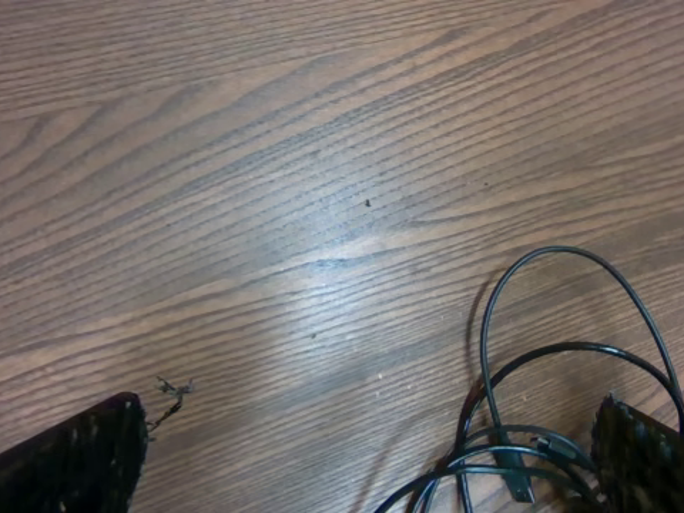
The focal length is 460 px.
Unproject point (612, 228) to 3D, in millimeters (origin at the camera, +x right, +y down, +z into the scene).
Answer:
(194, -20, 318)

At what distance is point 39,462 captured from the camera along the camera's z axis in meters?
0.07

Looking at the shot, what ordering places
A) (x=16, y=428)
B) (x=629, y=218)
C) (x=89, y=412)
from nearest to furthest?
1. (x=89, y=412)
2. (x=16, y=428)
3. (x=629, y=218)

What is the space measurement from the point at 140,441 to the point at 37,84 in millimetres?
257

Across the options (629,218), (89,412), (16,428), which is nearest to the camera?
(89,412)

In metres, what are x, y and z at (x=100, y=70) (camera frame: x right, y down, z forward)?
(-0.140, -0.108, 0.279)

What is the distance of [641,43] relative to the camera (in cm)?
34.2

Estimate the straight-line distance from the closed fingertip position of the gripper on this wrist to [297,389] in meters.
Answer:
0.19

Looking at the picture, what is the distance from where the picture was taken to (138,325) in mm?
265

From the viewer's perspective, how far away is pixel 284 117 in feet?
0.96

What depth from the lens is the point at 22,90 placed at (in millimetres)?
272

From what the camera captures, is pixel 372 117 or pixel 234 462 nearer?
pixel 234 462

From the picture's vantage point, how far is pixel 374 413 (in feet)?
0.91

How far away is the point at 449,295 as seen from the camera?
29.4cm

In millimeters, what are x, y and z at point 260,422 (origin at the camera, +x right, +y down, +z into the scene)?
(-46, 95, 268)

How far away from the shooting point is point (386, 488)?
0.27 meters

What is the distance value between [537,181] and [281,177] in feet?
0.57

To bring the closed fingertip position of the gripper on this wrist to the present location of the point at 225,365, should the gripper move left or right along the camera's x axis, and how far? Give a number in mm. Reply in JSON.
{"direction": "left", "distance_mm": 72}

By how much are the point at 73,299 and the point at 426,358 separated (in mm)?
204

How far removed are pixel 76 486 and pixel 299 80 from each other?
26.5 cm

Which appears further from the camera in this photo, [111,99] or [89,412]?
[111,99]

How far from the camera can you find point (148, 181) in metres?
0.28

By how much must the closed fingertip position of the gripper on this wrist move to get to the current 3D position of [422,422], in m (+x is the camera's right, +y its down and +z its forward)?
(0.043, 0.068, 0.186)

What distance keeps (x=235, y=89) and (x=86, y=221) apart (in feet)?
0.38

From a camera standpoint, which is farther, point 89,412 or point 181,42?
point 181,42

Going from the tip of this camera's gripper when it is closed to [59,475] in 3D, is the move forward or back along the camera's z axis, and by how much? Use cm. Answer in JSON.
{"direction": "back", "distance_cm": 2.2}

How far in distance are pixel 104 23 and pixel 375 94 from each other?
16.6 centimetres
